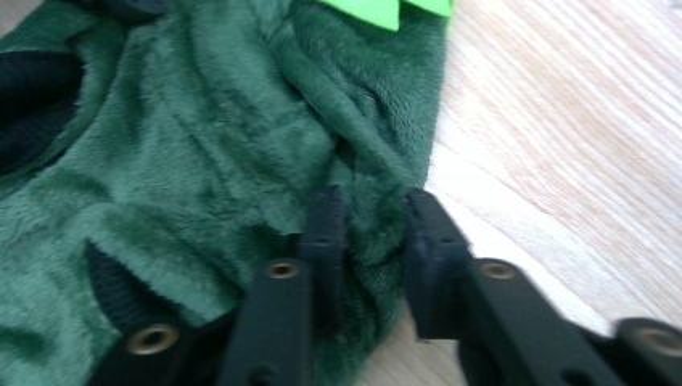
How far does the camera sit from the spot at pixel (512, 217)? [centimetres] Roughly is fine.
Its depth is about 11 centimetres.
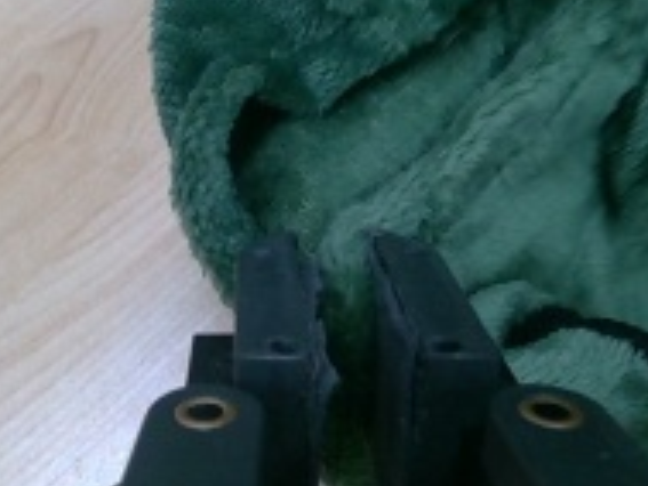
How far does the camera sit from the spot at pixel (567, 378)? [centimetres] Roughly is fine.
Its depth is about 10 centimetres.
